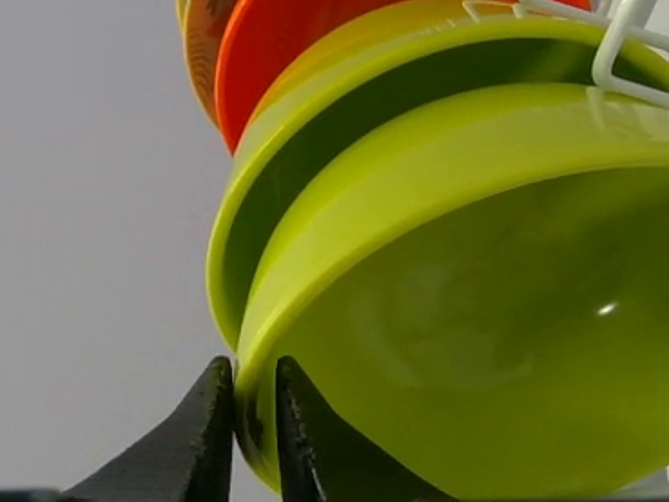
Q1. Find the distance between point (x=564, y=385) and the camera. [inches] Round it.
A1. It's 7 in away.

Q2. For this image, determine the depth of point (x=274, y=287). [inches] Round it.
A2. Depth: 5 in.

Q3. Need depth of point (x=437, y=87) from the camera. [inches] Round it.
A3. It's 5 in away.

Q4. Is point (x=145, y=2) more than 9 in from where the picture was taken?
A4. yes

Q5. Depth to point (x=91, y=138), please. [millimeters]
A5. 513 mm.

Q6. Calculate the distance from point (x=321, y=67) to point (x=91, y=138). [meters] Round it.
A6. They're about 0.41 m apart.

